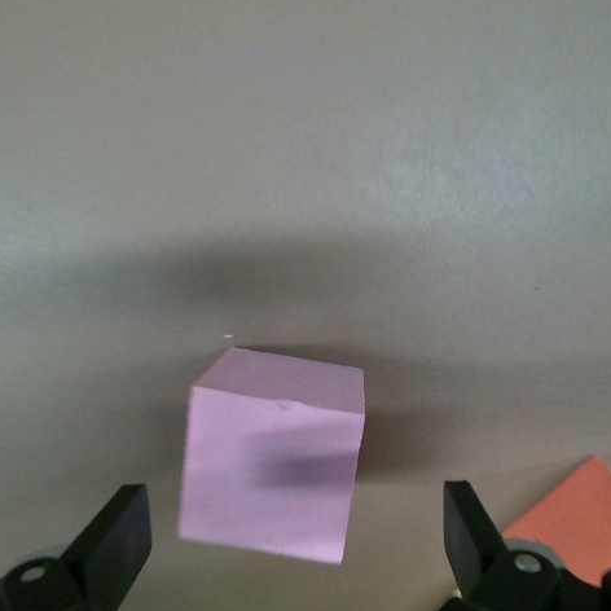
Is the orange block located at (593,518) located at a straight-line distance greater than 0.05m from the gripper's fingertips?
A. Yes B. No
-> A. Yes
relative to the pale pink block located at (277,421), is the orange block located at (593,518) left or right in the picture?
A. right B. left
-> A. right
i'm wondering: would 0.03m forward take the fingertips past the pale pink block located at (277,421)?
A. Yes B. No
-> A. Yes
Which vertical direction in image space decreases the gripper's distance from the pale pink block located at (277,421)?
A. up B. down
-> A. up
